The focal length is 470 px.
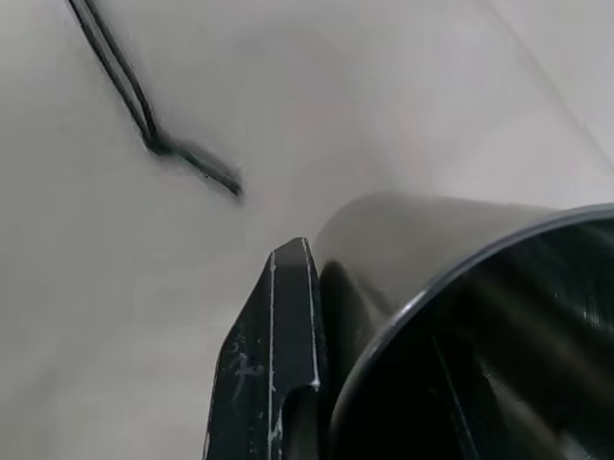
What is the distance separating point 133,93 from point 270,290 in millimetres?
101

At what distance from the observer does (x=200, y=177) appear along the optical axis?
144 mm

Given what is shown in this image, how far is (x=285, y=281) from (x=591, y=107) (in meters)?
0.197

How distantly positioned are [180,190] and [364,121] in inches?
2.82

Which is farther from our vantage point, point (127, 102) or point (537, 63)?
point (537, 63)

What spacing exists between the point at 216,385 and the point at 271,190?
98 mm

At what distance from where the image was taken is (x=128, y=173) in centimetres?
13.7

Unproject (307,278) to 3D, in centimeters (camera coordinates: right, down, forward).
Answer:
(0.0, 0.8, 7.4)

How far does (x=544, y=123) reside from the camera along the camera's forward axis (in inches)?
7.84

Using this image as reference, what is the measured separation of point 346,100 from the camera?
169mm

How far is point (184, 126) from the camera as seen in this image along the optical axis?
0.479 feet

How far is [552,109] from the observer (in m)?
0.202

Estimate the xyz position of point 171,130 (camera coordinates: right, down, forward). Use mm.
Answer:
(-43, -32, 144)

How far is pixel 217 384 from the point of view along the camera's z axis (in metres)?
0.059

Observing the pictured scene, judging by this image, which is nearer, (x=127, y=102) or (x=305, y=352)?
(x=305, y=352)

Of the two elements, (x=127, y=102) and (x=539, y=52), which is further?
(x=539, y=52)

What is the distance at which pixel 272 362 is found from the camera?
0.198 feet

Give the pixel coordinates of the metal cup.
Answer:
(494, 339)
